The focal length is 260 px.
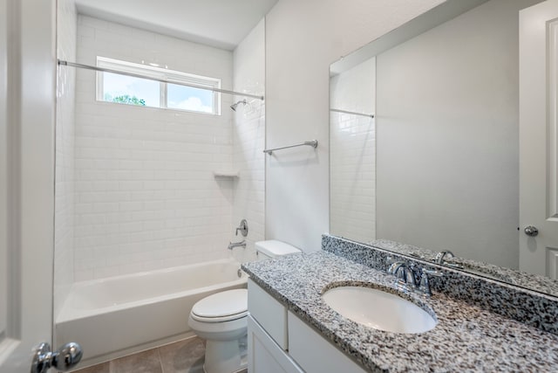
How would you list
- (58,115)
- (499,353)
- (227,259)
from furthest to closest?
(227,259) → (58,115) → (499,353)

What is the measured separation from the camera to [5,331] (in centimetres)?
45

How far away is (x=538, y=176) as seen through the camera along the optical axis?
81 cm

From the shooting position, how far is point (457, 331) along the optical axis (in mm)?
737

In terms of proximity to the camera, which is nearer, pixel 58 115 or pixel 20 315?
pixel 20 315

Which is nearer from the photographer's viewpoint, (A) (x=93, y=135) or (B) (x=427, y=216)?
(B) (x=427, y=216)

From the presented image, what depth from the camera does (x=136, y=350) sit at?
6.38 ft

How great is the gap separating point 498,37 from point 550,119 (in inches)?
13.5

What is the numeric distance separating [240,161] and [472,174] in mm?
2282

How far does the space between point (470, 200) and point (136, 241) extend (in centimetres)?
275

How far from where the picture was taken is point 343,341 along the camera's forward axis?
27.7 inches

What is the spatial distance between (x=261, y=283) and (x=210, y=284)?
1939 millimetres

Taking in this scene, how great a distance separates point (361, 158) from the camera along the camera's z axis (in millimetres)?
1443

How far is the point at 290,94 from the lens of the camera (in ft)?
6.66

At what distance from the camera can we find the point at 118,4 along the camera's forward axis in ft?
7.27

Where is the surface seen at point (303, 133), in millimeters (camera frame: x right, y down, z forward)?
(180, -386, 1872)

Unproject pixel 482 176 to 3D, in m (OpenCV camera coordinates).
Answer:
(0.74, -0.04, 0.94)

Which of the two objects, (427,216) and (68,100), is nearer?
(427,216)

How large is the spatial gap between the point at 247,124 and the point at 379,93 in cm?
167

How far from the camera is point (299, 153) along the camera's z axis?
193 cm

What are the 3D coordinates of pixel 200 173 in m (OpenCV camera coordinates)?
(-0.88, -0.15, 2.91)

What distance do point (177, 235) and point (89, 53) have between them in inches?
75.5

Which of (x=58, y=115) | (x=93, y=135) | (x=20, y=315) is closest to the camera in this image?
(x=20, y=315)
